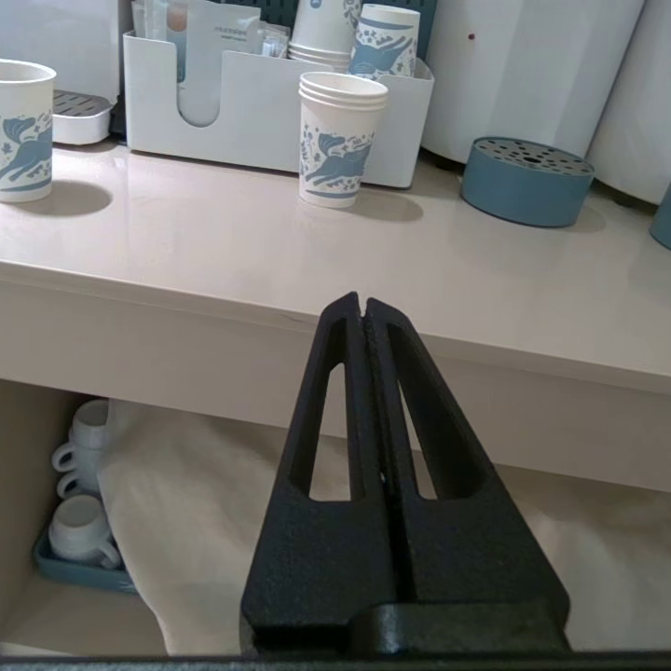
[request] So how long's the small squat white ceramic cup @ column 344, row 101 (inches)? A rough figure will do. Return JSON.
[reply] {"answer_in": 4}
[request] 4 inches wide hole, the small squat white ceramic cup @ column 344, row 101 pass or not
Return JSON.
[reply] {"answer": true}
